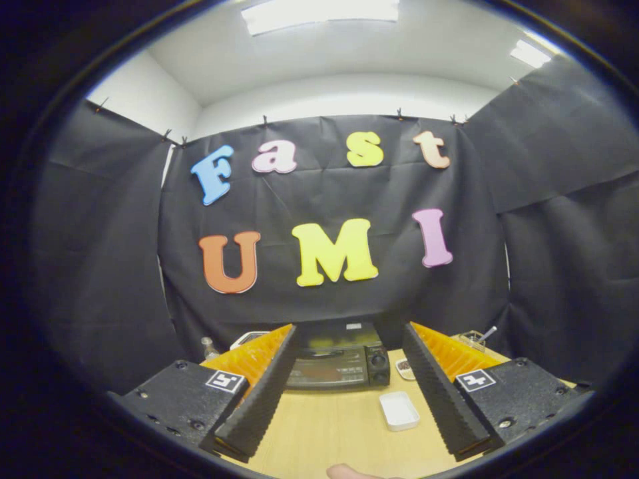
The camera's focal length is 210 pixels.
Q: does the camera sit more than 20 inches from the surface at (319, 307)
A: Yes.
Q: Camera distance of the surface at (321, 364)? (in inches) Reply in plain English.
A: It's roughly 22.8 inches from the lens.
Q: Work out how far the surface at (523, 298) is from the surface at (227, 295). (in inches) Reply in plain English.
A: Just about 55.3 inches.
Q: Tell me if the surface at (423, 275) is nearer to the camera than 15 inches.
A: No.
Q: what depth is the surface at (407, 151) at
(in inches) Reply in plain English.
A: That's 38.1 inches.
